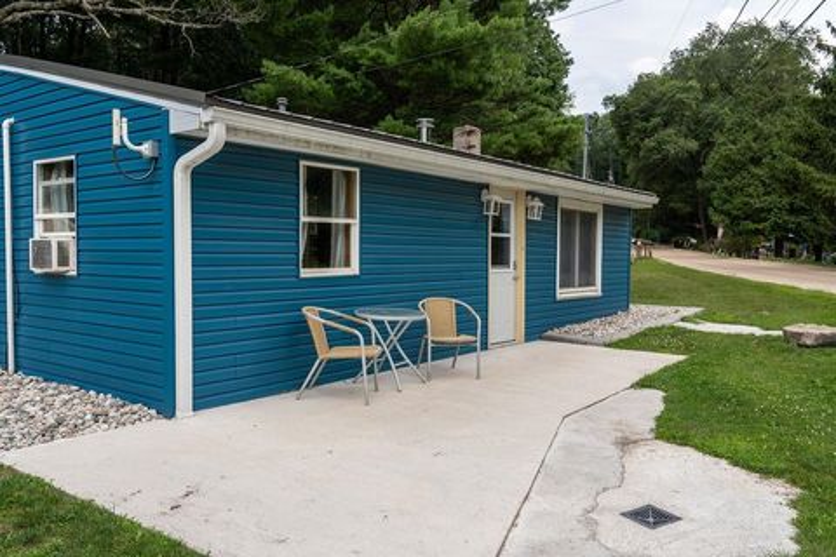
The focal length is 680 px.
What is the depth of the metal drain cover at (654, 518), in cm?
326.8
